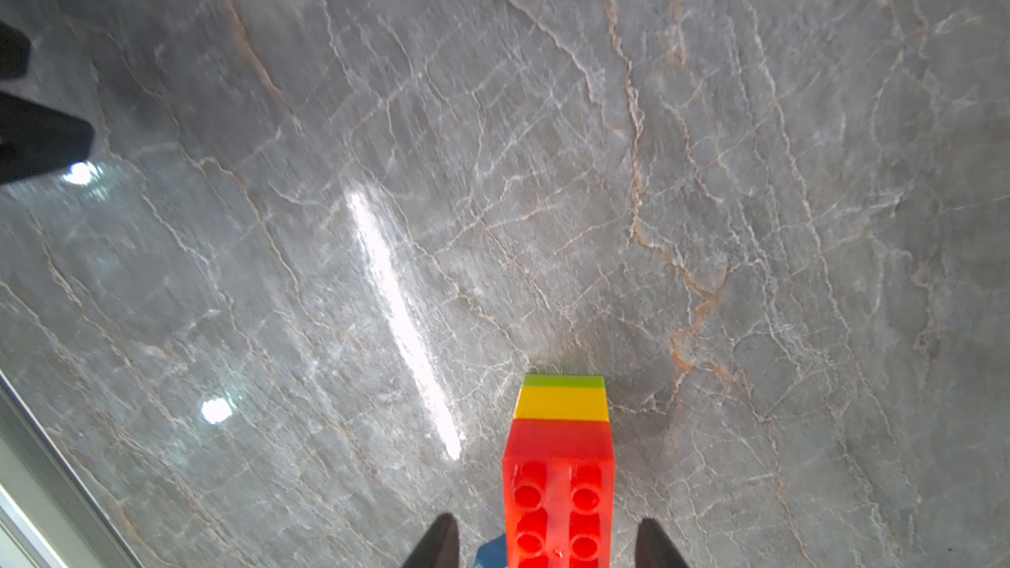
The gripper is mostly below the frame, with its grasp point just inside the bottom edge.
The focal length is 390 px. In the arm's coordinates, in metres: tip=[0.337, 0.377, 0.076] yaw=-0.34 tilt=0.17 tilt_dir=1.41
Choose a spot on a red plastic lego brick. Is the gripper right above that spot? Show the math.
Red plastic lego brick: at (557, 463)
Going straight down, the gripper lands at: (546, 493)
Offset right in the picture ≈ 0.003 m
Offset up in the picture ≈ 0.009 m
Picture right, in the arm's axes = (cos(yaw), sin(yaw)) = (cos(-0.34), sin(-0.34)) = (0.943, -0.333)
Picture up, in the arm's axes = (-sin(yaw), cos(yaw)) = (0.333, 0.943)
Move = offset right × picture right + offset up × picture up = 0.003 × (0.943, -0.333) + 0.009 × (0.333, 0.943) = (0.006, 0.007) m
New position = tip + move = (0.337, 0.377) + (0.006, 0.007) = (0.343, 0.384) m
Length of the move = √(0.006² + 0.007²) = 0.009 m
Lined up (within 0.02 m)? 0.009 < 0.02, so yes
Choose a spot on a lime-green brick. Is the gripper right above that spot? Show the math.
Lime-green brick: at (545, 381)
Going straight down, the gripper lands at: (546, 493)
Offset right in the picture ≈ -0.001 m
Offset up in the picture ≈ 0.012 m
Picture right, in the arm's axes = (cos(yaw), sin(yaw)) = (cos(-0.34), sin(-0.34)) = (0.943, -0.333)
Picture up, in the arm's axes = (-sin(yaw), cos(yaw)) = (0.333, 0.943)
Move = offset right × picture right + offset up × picture up = -0.001 × (0.943, -0.333) + 0.012 × (0.333, 0.943) = (0.003, 0.012) m
New position = tip + move = (0.337, 0.377) + (0.003, 0.012) = (0.340, 0.389) m
Length of the move = √(0.003² + 0.012²) = 0.012 m
Lined up (within 0.02 m)? 0.012 < 0.02, so yes
